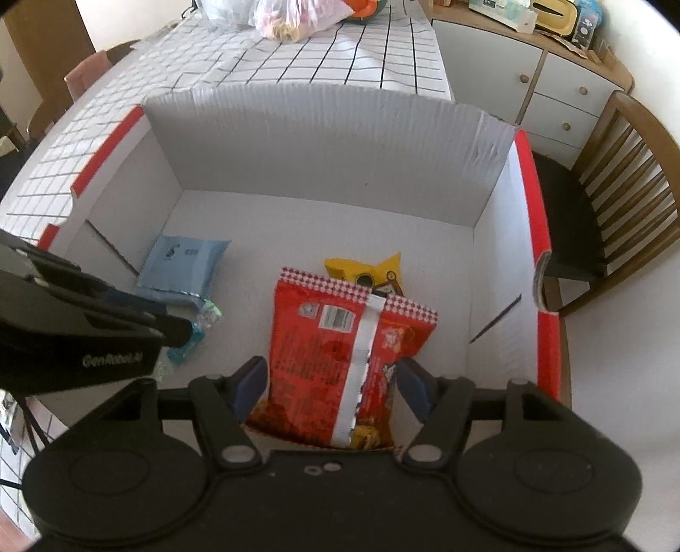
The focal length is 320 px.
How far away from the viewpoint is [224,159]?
23.3 centimetres

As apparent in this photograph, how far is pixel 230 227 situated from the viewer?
254 mm

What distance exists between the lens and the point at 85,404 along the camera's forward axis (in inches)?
7.32

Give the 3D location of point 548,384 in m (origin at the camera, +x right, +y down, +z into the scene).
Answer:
(0.078, 0.035, 0.092)

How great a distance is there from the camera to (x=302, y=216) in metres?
0.254

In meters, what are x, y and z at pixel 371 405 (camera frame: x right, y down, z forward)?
(0.019, 0.061, 0.158)

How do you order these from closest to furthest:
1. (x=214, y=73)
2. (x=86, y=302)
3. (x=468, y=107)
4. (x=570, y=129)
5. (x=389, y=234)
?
(x=86, y=302) → (x=468, y=107) → (x=389, y=234) → (x=214, y=73) → (x=570, y=129)

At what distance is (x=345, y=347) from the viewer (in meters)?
0.172

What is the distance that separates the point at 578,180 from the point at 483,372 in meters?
0.935

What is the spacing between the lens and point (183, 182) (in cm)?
26.5

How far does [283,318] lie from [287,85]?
0.479 ft

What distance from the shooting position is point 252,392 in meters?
0.112

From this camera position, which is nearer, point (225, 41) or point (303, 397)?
point (303, 397)

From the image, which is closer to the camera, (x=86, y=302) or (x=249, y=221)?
(x=86, y=302)

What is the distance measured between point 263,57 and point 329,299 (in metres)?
0.464

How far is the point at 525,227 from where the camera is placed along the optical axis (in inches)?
5.19

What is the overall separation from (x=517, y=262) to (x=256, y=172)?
204mm

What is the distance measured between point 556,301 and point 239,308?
43.11 inches

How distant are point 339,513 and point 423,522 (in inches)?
0.54

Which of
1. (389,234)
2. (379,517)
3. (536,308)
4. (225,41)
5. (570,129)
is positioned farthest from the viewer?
(570,129)

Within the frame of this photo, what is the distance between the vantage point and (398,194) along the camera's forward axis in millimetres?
231

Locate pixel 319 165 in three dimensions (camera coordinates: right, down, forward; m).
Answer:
(-0.011, -0.092, 0.223)

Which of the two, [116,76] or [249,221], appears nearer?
[249,221]
